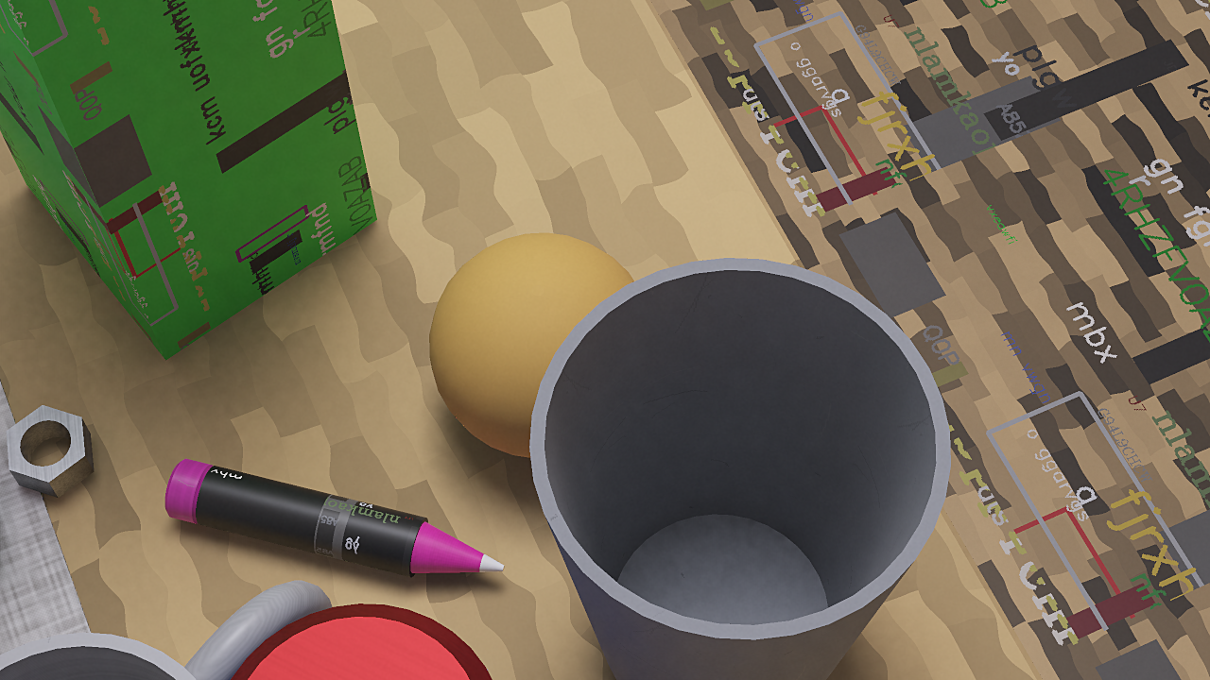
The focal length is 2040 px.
From the look of it, the cup near x=737, y=468 is 50.0 centimetres from the camera.
Going straight from the cup near x=737, y=468 to the marker near x=317, y=522 covers 10.5 centimetres.
The nut near x=41, y=432 sits 52.8 centimetres from the camera.
The depth of the surface at x=120, y=44 is 43.9 centimetres.
